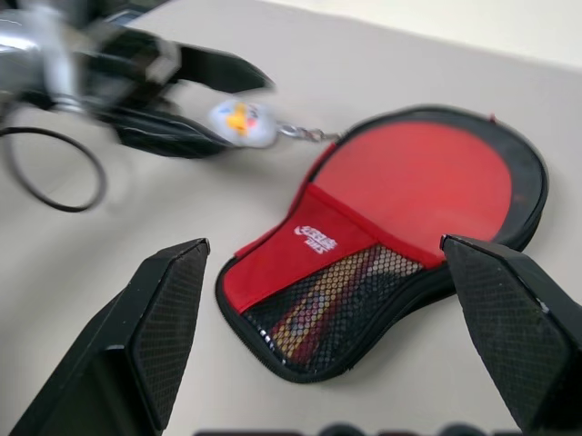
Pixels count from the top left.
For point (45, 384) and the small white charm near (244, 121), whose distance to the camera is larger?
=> The small white charm near (244, 121).
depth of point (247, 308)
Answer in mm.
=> 242 mm.
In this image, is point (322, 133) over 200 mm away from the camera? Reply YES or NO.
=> YES.
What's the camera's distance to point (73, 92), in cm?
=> 21.2 cm.
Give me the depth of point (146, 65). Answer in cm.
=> 22.1 cm.
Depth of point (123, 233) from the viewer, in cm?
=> 33.2 cm.
